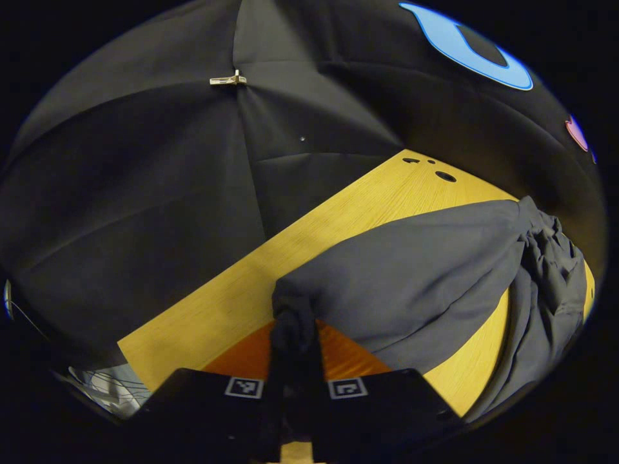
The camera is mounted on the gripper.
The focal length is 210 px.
How far are point 397,255 and point 149,312 from each other? Report lengths in centimetres. Number only. 69.6
So is point 229,142 further from the camera than 100 cm, would you say? No
Let me check the distance from point 186,361 to point 470,289. Report lengths in centimetres. Number only. 25.6
How far is point 186,361 from where the picture was taken? Report lengths in centimetres. Number only. 10.0
